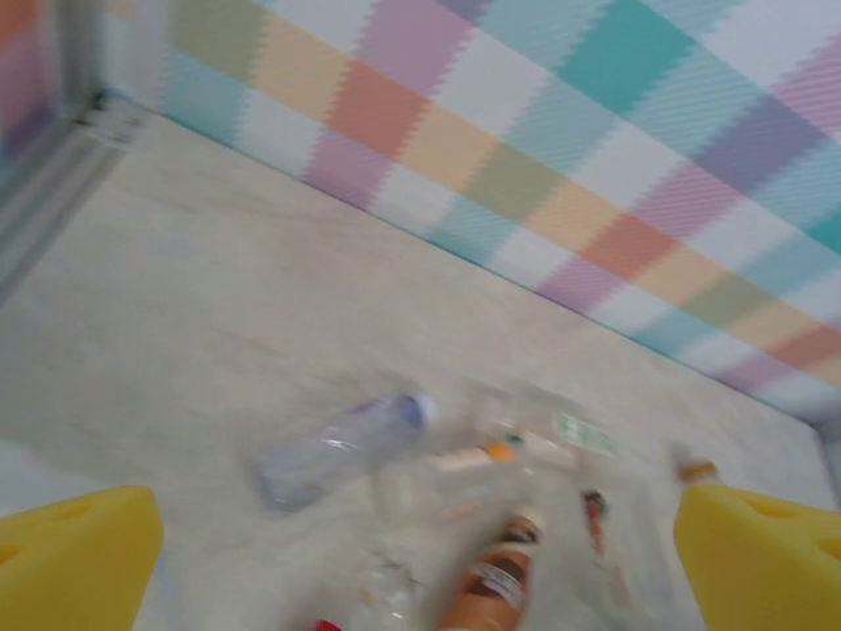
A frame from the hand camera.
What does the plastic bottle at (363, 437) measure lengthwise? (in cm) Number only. 17.1
